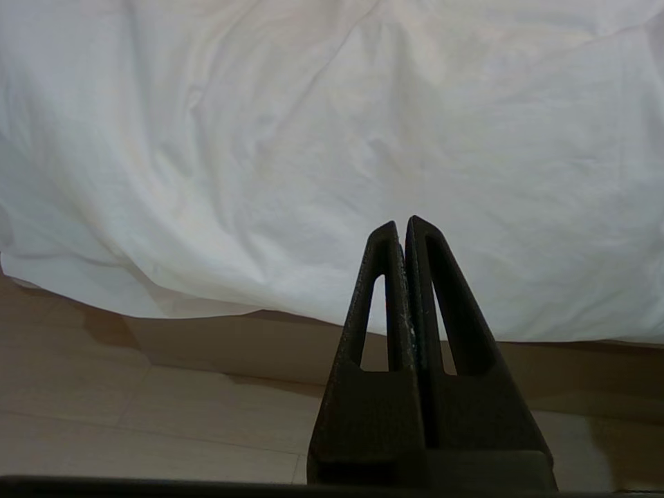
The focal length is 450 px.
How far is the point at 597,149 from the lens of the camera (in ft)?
1.066

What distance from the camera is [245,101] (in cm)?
38.4

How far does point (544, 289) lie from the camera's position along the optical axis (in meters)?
0.347

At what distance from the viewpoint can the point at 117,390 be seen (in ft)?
2.856

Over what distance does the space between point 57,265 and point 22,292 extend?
54.7 cm

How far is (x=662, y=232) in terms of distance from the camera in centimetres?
32.0

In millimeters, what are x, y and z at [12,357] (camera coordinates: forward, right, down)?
(951, -642, 219)

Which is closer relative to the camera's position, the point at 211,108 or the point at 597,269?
the point at 597,269

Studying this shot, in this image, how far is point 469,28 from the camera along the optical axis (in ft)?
1.283

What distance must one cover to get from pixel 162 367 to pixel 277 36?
0.693 m

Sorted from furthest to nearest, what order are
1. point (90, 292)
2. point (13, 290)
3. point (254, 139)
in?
point (13, 290) > point (90, 292) > point (254, 139)

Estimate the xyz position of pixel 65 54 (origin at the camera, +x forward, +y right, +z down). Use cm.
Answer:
(39.6, -22.2, -16.3)

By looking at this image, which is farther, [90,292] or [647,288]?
[90,292]

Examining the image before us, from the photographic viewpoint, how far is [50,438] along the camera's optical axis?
2.690 ft

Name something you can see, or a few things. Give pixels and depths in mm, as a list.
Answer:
- pale floor (93, 401): 861 mm

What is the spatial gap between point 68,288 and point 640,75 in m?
0.687

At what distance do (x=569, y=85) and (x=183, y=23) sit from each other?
341mm

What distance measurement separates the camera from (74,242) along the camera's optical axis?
614mm
